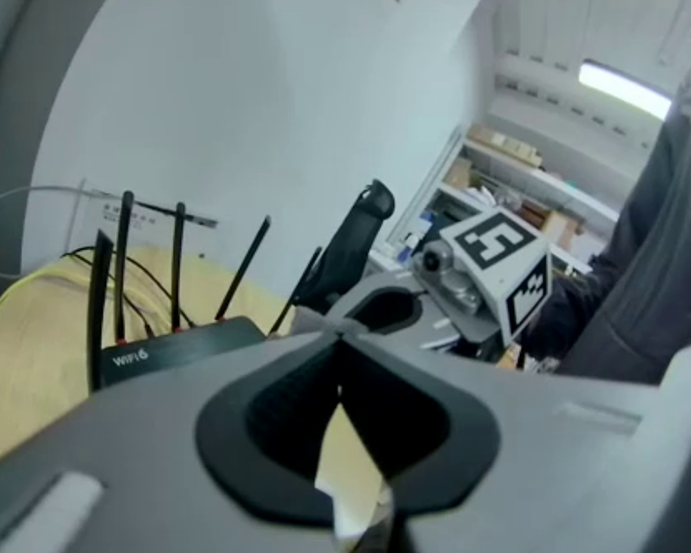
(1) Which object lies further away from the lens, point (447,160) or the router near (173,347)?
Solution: point (447,160)
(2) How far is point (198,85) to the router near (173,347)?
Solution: about 42.2 centimetres
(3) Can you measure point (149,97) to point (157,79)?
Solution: about 3.4 centimetres
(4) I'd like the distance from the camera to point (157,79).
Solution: about 26.1 centimetres
